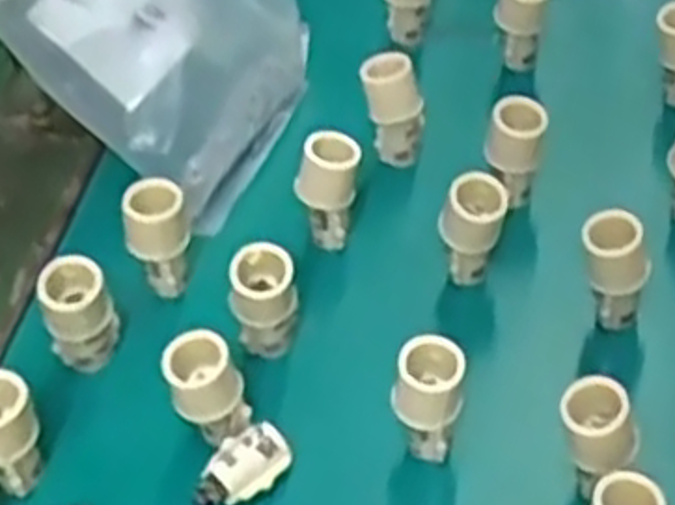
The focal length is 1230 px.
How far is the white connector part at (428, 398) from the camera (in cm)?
35.9
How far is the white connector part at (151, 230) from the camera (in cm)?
40.8
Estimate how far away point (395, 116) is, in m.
0.44
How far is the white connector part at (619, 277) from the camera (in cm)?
39.2
